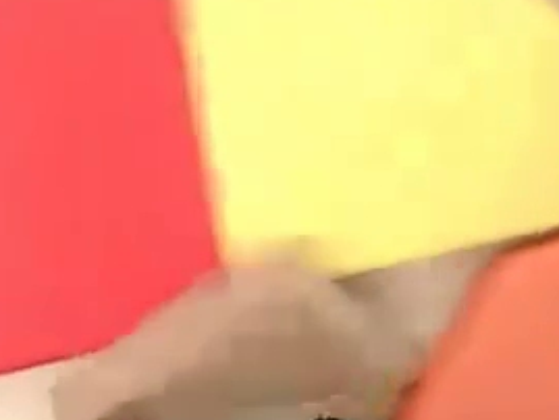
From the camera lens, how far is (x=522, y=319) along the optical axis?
0.136m

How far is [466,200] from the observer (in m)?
0.133

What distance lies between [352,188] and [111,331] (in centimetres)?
3.9

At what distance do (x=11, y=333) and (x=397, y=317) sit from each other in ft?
0.182

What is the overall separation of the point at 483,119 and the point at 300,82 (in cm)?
2.6

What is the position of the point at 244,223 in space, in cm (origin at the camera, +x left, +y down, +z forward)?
(0.5, 0.2, 12.8)

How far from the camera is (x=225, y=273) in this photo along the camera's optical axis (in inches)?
5.04

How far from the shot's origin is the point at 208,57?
126 mm

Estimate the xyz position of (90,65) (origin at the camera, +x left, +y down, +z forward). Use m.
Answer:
(0.025, -0.019, 0.123)

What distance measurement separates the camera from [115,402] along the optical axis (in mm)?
127

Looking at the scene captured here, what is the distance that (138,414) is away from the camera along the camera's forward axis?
0.422 ft

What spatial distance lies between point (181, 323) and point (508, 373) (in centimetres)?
4.8

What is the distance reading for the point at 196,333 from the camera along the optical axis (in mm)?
127

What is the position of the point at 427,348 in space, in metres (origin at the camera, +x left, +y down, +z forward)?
(-0.022, 0.020, 0.139)

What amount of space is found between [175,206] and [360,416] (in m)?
0.044

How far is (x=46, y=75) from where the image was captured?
0.399 ft

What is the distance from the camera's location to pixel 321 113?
12.9cm

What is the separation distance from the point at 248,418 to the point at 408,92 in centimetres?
5.2
